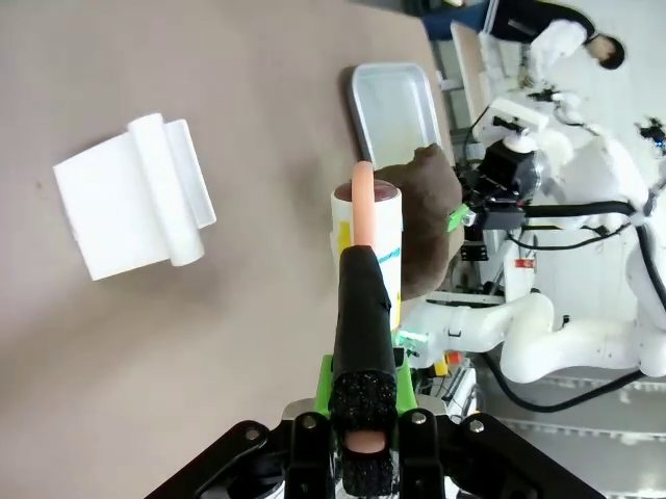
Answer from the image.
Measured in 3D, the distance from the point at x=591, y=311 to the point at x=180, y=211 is 411.3 centimetres.
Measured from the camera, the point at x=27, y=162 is 22.3 centimetres away.
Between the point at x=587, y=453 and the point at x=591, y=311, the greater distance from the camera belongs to the point at x=591, y=311.
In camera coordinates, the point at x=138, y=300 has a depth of 31.2 centimetres.
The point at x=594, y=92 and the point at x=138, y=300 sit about 359.7 centimetres from each other.
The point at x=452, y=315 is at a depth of 90.9 centimetres.
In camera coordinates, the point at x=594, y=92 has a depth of 250.0 centimetres.
